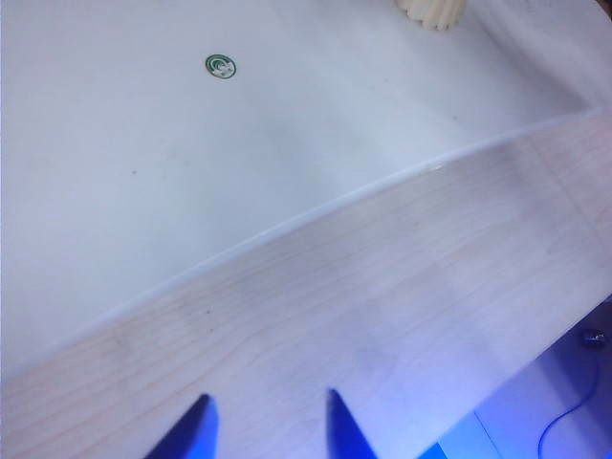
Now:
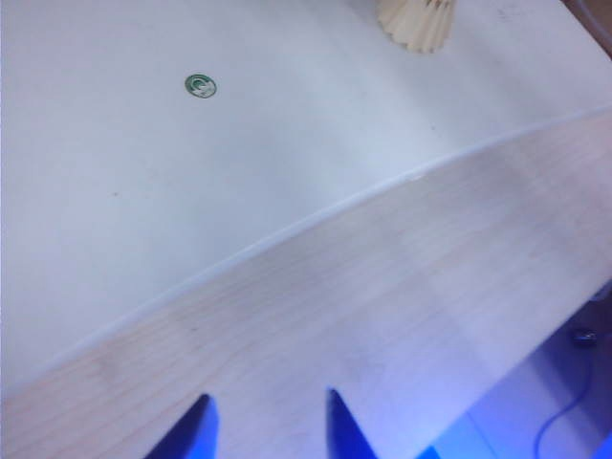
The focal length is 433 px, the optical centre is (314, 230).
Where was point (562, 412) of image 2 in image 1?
[567, 413]
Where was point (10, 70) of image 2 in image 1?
[33, 46]
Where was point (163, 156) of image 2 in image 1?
[183, 138]
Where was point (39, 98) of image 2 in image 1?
[62, 75]
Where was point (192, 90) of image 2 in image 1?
[212, 70]
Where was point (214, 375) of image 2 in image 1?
[226, 358]
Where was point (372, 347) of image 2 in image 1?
[383, 338]
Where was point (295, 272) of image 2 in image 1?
[310, 260]
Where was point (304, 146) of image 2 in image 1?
[324, 133]
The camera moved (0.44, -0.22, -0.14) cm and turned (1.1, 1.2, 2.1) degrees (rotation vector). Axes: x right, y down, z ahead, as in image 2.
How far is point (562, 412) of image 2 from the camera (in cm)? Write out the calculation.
Same point in image 1: (567, 413)
Lens distortion: small
Corrected for the turn = (567, 413) rotated by (-1.1, -1.2, -2.1) degrees = (564, 411)
Parallax in x = 564 - 562 = 2 px, too small to triangulate
Depth by eye ≈ 119.2 cm
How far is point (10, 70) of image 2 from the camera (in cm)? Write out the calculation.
Same point in image 1: (33, 46)
Lens distortion: small
Corrected for the turn = (33, 46) rotated by (-1.1, -1.2, -2.1) degrees = (16, 64)
Parallax in x = 16 - 10 = 6 px, too small to triangulate
Depth by eye ≈ 22.9 cm
